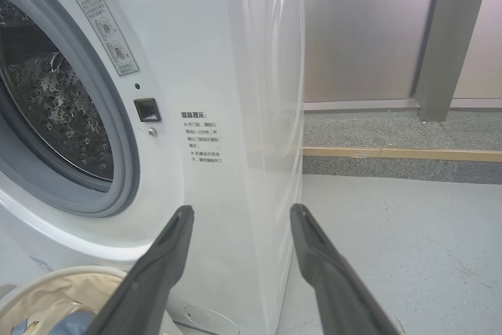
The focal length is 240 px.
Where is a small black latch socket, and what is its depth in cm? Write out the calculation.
Position in the image: (147, 109)
Edges: (144, 98), (151, 121)
Apparent span = sqrt((151 - 144)^2 + (121 - 98)^2) = 24 px
Physical span: about 2.3 cm
Depth = focal length * physical span / apparent span = 240 * 2.3 / 24 = 23.0 cm
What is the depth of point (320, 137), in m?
0.94
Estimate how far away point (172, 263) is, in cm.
8.0
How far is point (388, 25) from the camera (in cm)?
90.4
